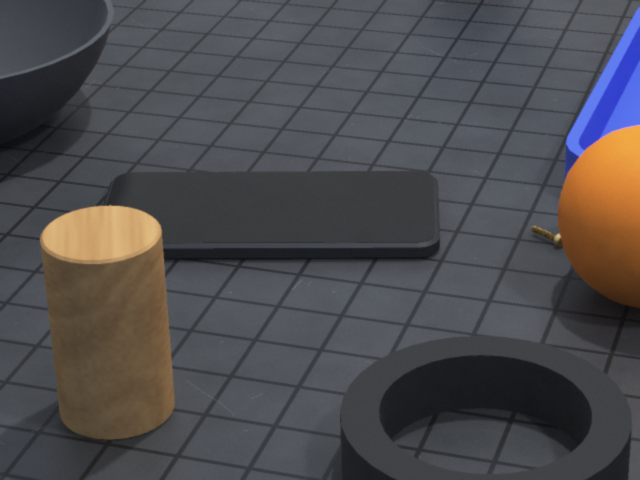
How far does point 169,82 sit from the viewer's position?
969 mm

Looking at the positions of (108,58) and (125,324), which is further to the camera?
(108,58)

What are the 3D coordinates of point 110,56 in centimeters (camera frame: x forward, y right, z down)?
(100.4, -11.8, -10.3)

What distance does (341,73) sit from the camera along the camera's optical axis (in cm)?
97.4

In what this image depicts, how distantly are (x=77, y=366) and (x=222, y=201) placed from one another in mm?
185

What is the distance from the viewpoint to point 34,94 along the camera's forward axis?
858 mm

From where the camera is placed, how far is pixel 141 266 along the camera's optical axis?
2.101 feet

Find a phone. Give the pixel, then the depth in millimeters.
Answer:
(287, 213), 811 millimeters

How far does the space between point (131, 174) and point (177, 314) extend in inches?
4.82

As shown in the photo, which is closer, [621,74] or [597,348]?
[597,348]

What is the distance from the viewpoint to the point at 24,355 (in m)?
0.72

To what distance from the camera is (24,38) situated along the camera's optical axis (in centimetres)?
96.9

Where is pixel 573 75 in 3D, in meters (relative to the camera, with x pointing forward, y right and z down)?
(0.963, 0.137, -0.089)

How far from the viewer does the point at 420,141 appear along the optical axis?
0.89 metres

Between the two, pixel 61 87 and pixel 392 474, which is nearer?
pixel 392 474

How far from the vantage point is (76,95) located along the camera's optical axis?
3.137 ft

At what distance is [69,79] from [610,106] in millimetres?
272

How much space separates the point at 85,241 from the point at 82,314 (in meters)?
0.03
